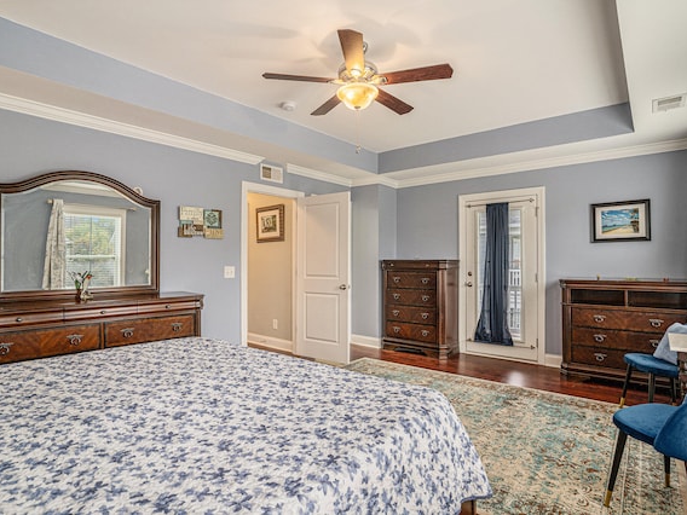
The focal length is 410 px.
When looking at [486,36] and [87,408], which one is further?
[486,36]

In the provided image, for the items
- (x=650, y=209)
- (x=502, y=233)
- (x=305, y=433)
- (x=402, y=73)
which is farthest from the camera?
(x=502, y=233)

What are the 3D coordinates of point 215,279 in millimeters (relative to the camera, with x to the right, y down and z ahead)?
(-1278, 224, 4066)

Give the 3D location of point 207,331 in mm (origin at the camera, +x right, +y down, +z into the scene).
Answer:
(-1328, 726, 3961)

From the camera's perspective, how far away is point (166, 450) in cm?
100

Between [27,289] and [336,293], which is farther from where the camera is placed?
[336,293]

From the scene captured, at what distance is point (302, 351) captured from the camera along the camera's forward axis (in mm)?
5015

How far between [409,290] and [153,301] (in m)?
3.06

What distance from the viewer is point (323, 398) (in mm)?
1390

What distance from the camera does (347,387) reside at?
4.97ft

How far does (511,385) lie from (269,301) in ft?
10.6

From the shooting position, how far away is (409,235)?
564cm

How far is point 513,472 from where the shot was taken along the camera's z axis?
225 cm

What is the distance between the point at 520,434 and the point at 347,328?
7.38 ft

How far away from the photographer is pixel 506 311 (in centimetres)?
479

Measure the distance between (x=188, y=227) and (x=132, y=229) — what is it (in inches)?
19.7

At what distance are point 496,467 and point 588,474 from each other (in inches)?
19.0

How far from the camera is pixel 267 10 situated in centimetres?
226

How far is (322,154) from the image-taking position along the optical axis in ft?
14.3

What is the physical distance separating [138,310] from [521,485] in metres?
2.78

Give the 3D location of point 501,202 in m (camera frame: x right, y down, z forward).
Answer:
(1.89, -0.66, 4.83)

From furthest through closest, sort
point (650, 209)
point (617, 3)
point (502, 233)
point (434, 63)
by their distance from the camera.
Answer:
point (502, 233) > point (650, 209) > point (434, 63) > point (617, 3)

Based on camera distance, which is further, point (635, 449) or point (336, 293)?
point (336, 293)
